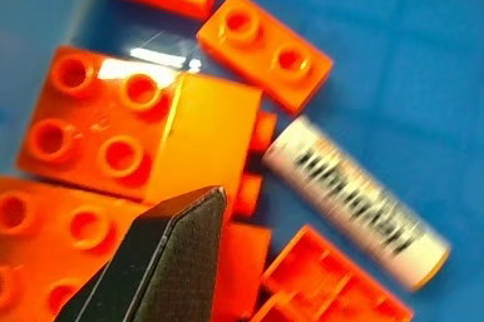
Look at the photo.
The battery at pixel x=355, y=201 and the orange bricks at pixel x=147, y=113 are 0.05 metres apart.
